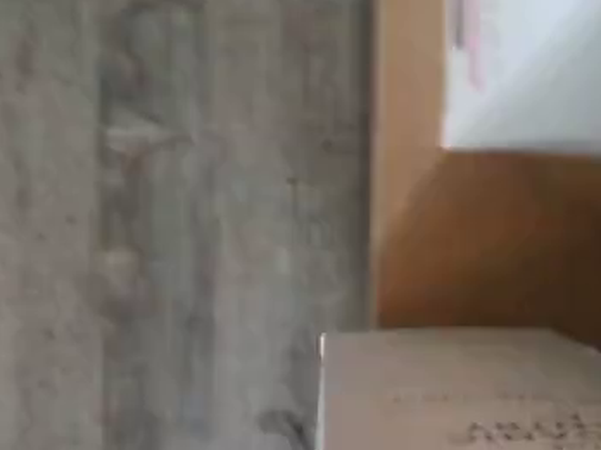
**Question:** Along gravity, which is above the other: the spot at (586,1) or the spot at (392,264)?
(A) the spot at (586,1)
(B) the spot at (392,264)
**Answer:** A

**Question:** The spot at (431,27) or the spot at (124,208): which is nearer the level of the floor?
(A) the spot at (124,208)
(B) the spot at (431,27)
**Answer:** A

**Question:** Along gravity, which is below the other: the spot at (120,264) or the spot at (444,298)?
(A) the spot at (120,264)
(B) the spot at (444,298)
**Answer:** A

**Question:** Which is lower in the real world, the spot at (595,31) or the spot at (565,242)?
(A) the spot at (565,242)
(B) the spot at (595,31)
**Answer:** A

